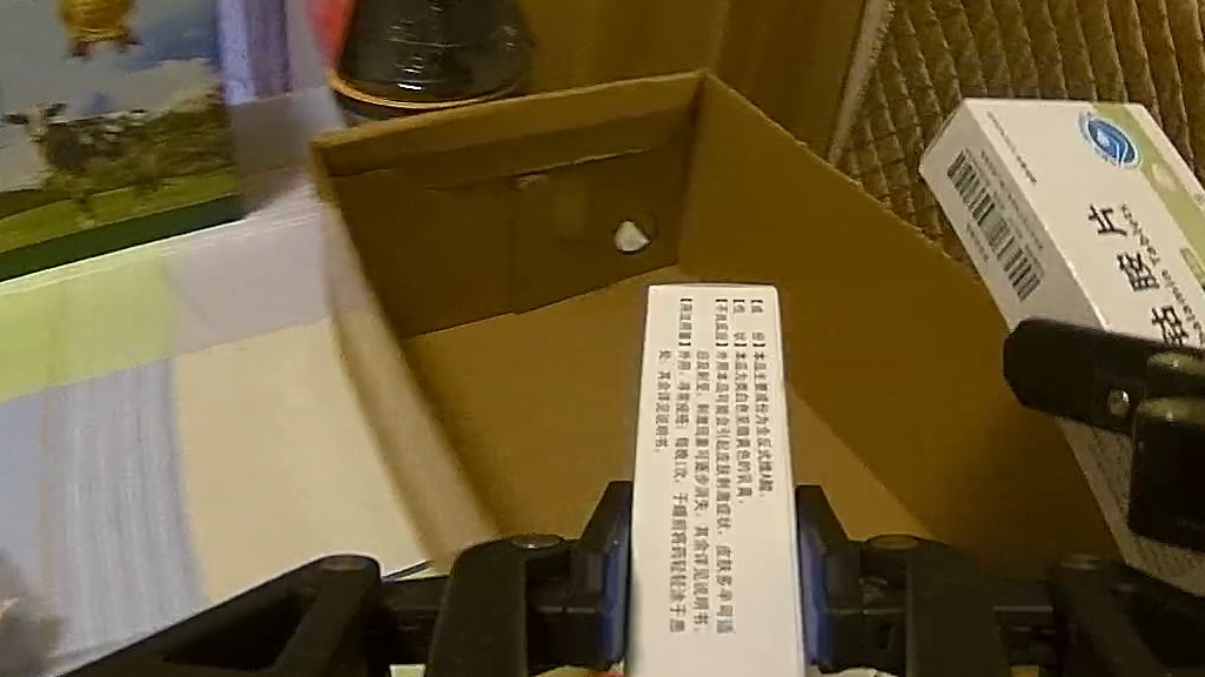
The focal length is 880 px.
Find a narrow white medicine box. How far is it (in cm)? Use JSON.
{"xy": [716, 484], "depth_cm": 13.4}
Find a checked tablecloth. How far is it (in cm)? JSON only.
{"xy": [91, 437], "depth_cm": 34.7}
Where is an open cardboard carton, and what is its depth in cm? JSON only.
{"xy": [855, 273], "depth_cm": 39.9}
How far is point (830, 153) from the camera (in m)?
1.058
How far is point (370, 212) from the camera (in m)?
0.385
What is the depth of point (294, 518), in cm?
34.6
